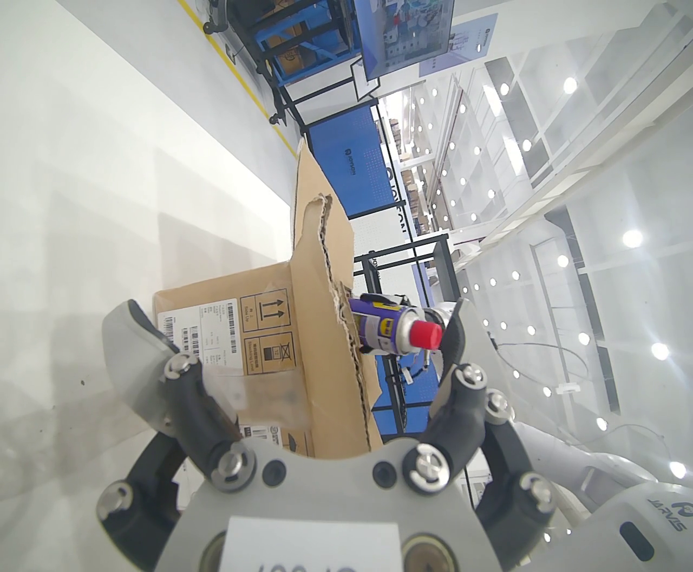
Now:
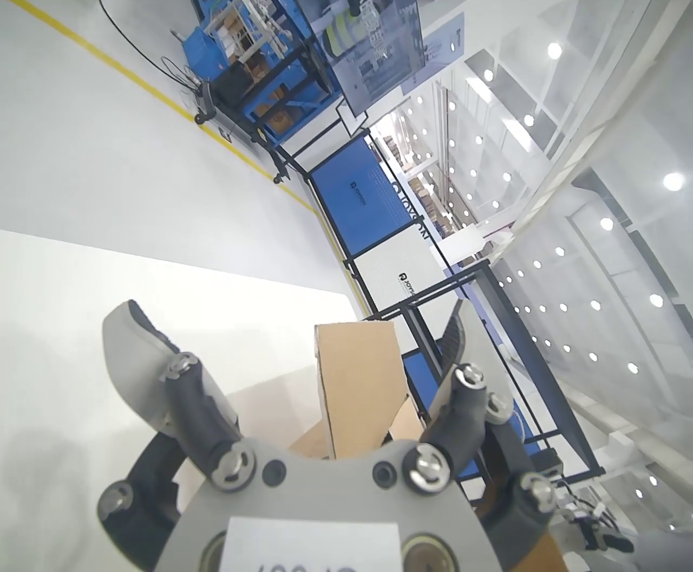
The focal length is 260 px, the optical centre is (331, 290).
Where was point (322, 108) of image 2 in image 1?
[338, 61]
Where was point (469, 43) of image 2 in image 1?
[494, 46]
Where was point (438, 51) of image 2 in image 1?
[464, 43]
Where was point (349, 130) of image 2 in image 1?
[358, 93]
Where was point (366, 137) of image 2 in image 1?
[372, 108]
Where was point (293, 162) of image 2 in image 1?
[293, 109]
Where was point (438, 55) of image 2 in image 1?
[463, 48]
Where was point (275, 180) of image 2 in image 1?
[271, 119]
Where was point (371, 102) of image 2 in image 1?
[386, 70]
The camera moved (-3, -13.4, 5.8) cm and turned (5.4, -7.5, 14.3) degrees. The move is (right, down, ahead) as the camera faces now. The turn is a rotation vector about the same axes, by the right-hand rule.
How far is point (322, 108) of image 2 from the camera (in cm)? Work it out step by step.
In image 1: (338, 61)
Lens distortion: too large to triangulate
Estimated depth ≈ 293.5 cm
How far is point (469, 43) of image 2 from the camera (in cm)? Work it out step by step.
In image 1: (494, 46)
Lens distortion: too large to triangulate
Estimated depth ≈ 290.6 cm
